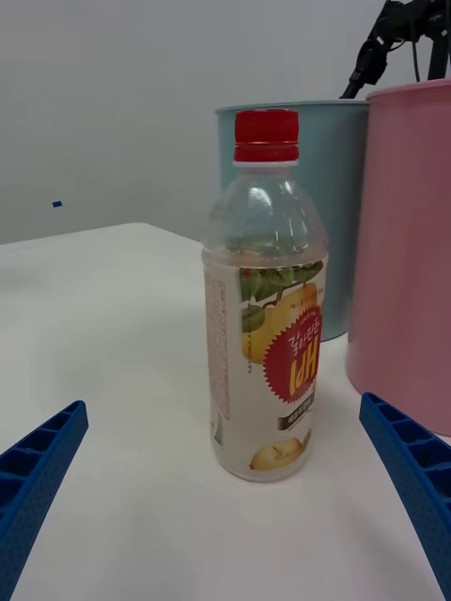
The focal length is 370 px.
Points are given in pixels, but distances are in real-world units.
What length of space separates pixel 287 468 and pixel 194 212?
148.5 centimetres

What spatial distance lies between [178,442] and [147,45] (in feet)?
4.76

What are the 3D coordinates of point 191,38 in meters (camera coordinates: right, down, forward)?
(-0.114, -0.994, 1.363)

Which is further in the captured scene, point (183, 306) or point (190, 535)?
point (183, 306)

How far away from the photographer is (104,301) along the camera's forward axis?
19.32 inches

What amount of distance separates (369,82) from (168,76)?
0.81 m

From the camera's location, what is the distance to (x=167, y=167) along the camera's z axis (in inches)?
57.97

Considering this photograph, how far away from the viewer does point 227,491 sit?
0.22m

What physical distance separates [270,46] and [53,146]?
1032mm

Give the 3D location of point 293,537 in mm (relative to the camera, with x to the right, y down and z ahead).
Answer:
(38, 125, 195)

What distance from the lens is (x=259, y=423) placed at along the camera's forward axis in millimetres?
208

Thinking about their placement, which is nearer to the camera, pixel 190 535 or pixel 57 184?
pixel 190 535

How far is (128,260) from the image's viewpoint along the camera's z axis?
0.66 m

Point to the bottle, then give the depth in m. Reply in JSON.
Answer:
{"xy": [268, 300], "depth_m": 0.178}

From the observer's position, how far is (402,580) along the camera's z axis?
17.4cm

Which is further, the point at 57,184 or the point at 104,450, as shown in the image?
the point at 57,184

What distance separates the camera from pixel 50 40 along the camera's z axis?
112.4 cm

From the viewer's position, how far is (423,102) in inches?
7.75
